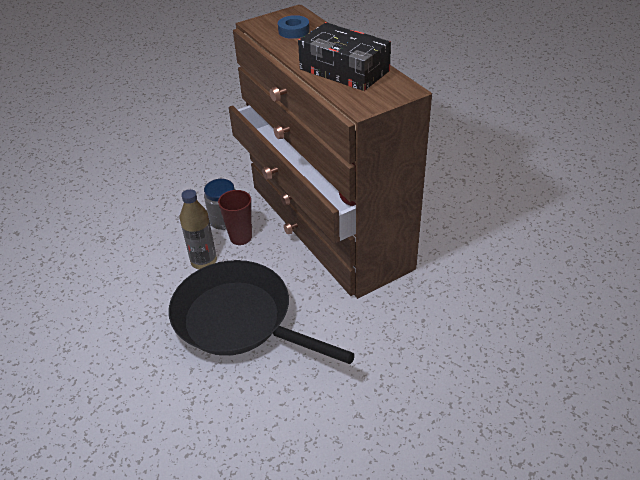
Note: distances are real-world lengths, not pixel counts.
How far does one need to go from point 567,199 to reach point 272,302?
0.75 metres

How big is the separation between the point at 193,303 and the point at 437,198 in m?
0.63

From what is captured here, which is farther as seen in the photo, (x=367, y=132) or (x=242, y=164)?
(x=242, y=164)

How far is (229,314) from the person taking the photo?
133.7cm

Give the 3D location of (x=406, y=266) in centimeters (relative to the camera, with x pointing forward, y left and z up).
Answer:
(138.7, -18.3, -5.6)

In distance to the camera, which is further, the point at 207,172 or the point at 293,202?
the point at 207,172

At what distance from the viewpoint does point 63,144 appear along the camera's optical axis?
181.2 centimetres

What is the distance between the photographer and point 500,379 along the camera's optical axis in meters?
1.20

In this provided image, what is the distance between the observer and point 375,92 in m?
1.13

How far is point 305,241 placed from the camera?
1461 millimetres

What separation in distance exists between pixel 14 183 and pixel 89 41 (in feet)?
2.58

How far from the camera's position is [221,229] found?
4.995ft

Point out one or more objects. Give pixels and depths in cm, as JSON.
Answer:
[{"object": "cup", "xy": [237, 218], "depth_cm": 142.4}]

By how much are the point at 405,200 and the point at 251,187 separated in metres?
0.52

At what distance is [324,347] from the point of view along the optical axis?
119.2 cm

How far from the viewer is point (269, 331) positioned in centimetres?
130.1

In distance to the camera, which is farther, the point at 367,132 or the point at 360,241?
the point at 360,241

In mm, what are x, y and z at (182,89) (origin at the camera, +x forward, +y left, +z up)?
(2004, 420, 460)
